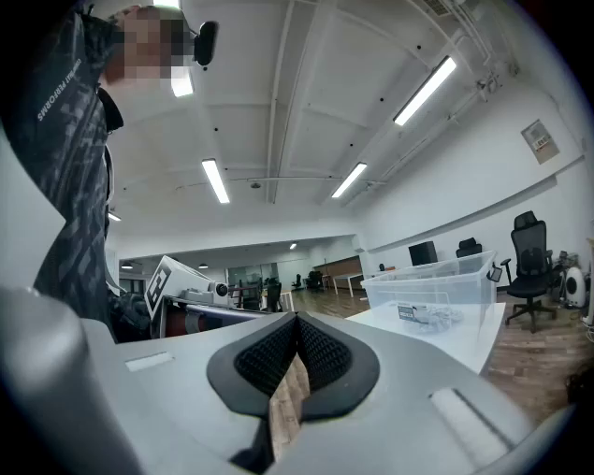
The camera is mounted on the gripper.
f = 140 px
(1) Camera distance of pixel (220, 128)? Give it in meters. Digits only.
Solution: 1.84
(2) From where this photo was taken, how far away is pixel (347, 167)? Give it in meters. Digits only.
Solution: 2.92
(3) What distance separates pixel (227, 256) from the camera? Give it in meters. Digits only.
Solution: 4.99
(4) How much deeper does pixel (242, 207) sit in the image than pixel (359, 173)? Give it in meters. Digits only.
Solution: 1.43
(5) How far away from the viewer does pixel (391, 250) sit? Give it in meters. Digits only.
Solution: 3.55
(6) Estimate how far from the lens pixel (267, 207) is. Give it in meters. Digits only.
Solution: 4.10
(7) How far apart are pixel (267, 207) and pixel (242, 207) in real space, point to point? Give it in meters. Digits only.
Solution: 0.71
